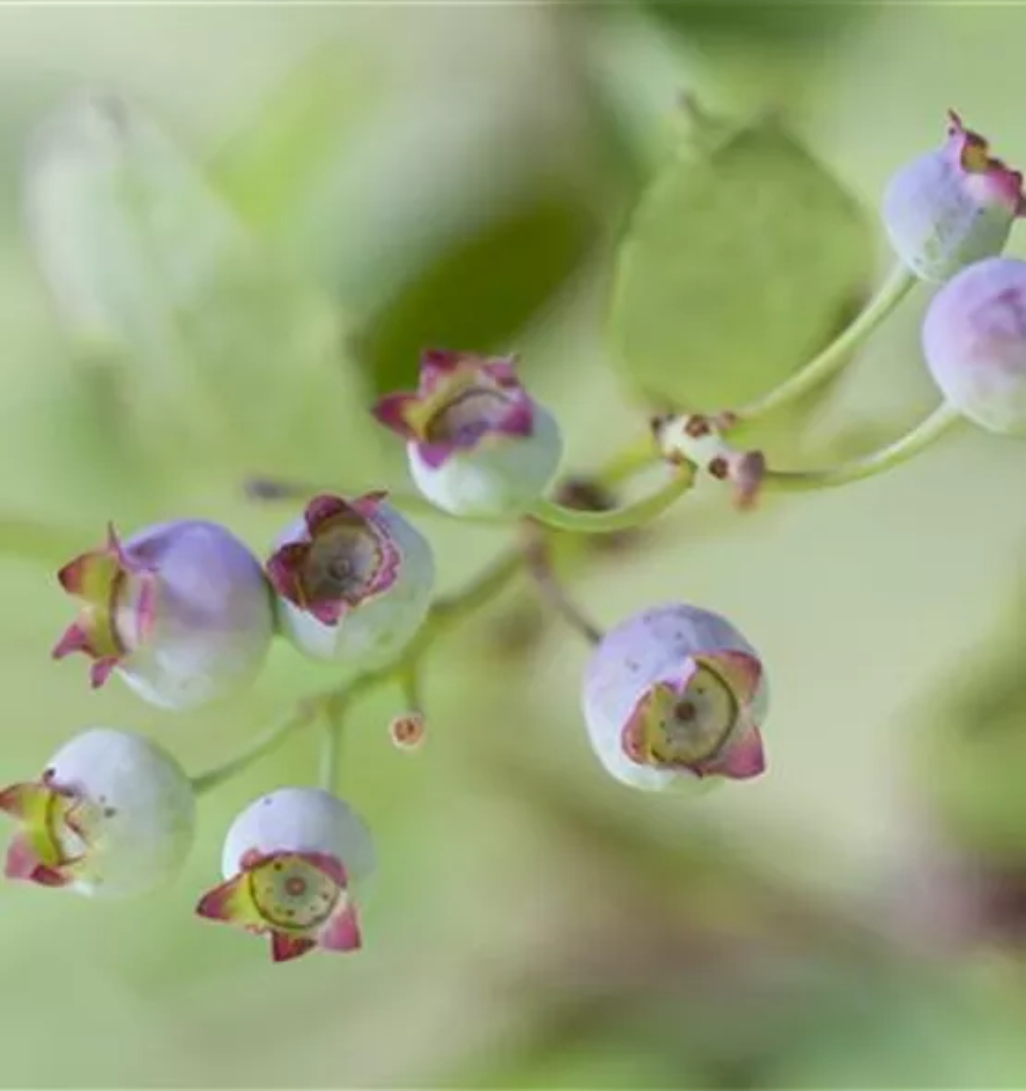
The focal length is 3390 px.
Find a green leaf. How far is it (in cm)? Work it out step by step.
Position in the image: (182, 294)
Endpoints: (45, 124), (311, 461)
Size in the image = √((311 - 45)² + (461 - 124)²) = 429 px
Real size ≈ 2.9 cm
Distance from the camera = focal length · real size / size in the image = 3390 · 2.9 / 429 = 22.9 cm
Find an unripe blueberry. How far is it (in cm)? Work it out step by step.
Position in the image: (171, 612)
Endpoints: (65, 590), (272, 624)
Size in the image = √((272 - 65)² + (624 - 590)²) = 210 px
Real size ≈ 1.1 cm
Distance from the camera = focal length · real size / size in the image = 3390 · 1.1 / 210 = 17.8 cm
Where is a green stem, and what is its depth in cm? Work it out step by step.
Position in the image: (366, 681)
Endpoints: (196, 792), (518, 566)
Size in the image = √((518 - 196)² + (792 - 566)²) = 393 px
Real size ≈ 2.3 cm
Distance from the camera = focal length · real size / size in the image = 3390 · 2.3 / 393 = 19.8 cm
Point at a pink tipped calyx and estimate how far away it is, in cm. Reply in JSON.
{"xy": [108, 607], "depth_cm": 18.3}
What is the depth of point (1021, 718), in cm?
22.9
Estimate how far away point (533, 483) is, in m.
0.184
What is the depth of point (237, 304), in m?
0.230
